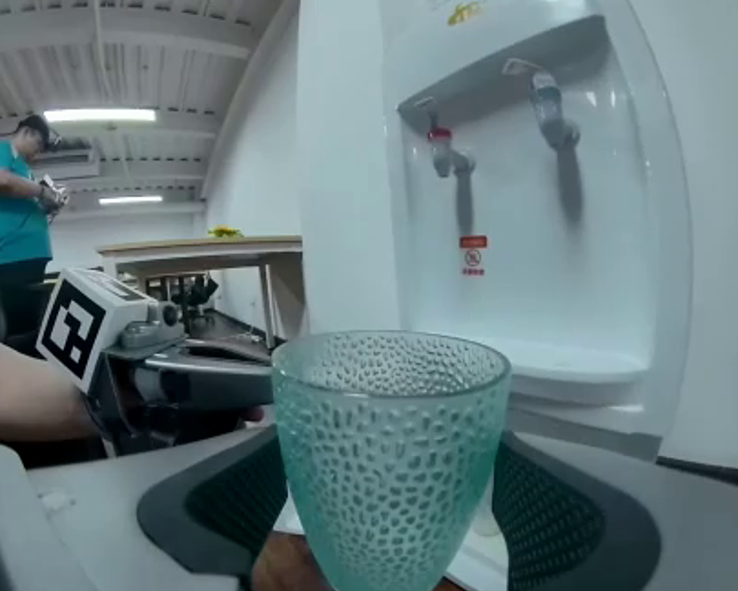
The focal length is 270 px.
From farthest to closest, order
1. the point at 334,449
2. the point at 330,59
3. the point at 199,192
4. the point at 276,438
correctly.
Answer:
1. the point at 199,192
2. the point at 330,59
3. the point at 276,438
4. the point at 334,449

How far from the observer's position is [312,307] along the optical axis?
1019 millimetres

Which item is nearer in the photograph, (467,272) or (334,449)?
(334,449)

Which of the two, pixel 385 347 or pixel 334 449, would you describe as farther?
pixel 385 347

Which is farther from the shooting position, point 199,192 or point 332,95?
point 199,192

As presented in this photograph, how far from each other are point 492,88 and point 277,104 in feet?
6.75

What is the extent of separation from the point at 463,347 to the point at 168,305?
23.7 centimetres

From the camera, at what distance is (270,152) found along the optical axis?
1.89 metres

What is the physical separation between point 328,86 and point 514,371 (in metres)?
0.99

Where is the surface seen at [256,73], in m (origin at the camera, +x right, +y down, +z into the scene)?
(-1.112, -2.085, 2.131)

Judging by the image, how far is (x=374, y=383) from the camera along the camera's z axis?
106 millimetres

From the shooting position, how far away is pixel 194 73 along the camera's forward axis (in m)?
2.40

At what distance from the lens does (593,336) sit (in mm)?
194

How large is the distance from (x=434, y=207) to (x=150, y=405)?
1.114 ft

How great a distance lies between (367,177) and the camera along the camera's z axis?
687 millimetres

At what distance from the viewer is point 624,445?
188 mm

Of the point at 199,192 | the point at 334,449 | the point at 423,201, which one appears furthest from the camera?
the point at 199,192

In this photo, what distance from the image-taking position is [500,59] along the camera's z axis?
201mm

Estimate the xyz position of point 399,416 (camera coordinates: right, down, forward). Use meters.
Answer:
(0.006, 0.025, 0.054)

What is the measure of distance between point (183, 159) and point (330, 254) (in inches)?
206.86

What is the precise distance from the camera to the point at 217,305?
174.82 inches

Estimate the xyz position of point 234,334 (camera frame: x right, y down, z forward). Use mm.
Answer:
(-1498, 429, 2914)

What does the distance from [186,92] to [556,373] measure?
14.271ft
